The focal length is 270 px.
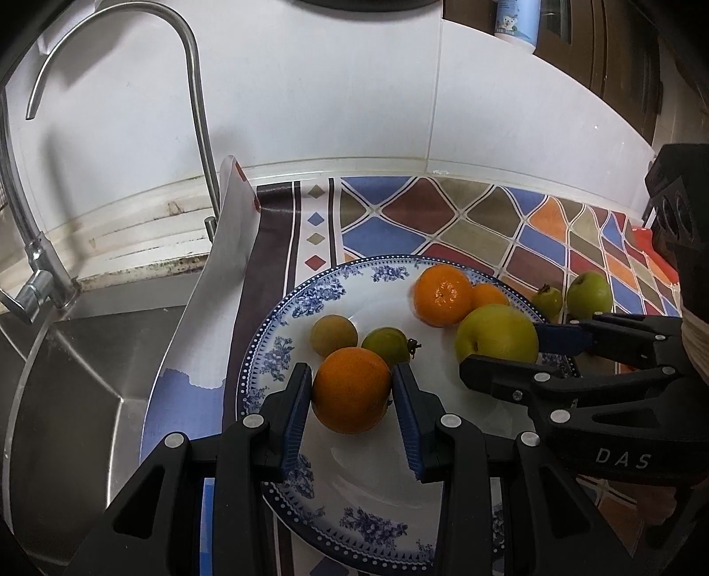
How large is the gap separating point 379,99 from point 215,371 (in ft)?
0.98

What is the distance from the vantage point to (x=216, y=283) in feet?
0.58

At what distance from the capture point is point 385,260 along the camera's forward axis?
0.723ft

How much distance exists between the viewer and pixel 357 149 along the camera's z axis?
27.3 cm

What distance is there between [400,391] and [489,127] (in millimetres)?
338

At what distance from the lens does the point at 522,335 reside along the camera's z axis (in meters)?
0.12

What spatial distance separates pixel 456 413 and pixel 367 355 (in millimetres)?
69

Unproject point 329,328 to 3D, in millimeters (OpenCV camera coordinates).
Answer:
(-12, 16, 155)

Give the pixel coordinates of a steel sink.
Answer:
(75,390)

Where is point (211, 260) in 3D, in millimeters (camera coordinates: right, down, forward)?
(-94, -27, 164)

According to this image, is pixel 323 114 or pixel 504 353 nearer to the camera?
pixel 504 353

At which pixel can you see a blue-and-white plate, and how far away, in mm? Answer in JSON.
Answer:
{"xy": [310, 301], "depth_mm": 188}

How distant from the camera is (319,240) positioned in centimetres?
25.9

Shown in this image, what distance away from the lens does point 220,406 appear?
0.482 ft

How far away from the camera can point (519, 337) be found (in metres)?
0.12

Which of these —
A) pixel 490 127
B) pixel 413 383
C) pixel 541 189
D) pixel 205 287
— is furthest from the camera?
pixel 541 189

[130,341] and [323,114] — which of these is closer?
[130,341]

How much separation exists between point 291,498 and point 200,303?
128mm

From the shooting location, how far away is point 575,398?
67mm

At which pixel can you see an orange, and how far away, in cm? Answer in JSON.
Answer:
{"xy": [352, 389], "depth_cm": 10.9}
